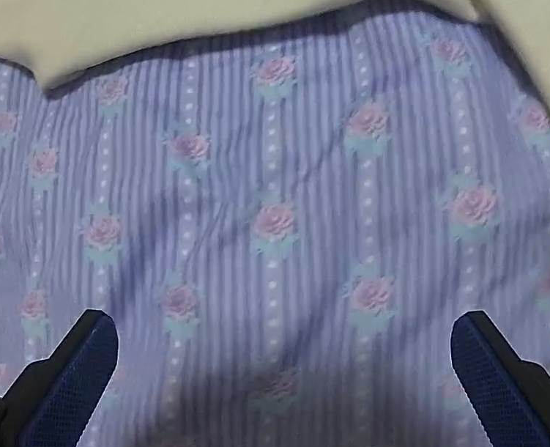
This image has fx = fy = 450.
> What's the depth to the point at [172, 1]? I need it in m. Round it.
Approx. 0.24 m.
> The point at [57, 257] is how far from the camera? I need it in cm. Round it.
Approx. 23 cm.
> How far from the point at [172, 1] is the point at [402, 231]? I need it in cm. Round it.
Approx. 19 cm.
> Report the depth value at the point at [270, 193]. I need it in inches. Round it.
Approx. 9 in.
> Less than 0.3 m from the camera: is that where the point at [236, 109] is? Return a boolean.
True
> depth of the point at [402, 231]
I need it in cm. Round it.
Approx. 21 cm.
